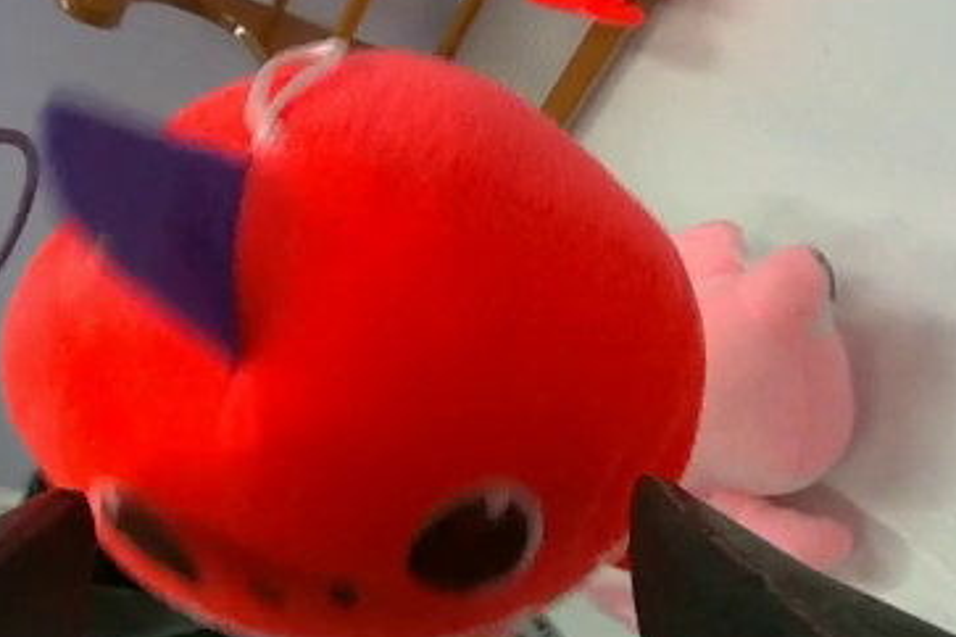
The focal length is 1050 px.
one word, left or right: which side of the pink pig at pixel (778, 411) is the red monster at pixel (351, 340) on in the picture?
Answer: Left
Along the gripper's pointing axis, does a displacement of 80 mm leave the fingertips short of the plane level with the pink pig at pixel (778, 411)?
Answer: Yes
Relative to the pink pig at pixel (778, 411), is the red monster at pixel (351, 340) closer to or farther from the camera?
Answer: Closer
